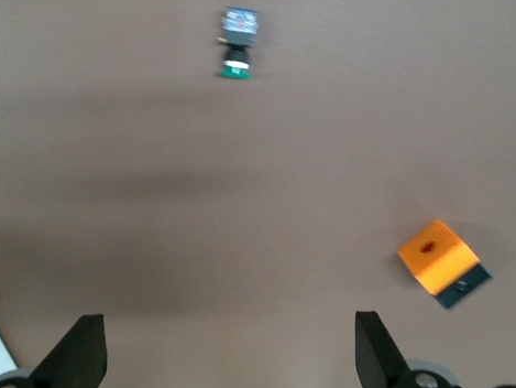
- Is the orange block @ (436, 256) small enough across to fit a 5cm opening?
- No.
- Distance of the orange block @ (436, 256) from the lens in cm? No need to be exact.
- Roughly 53cm.
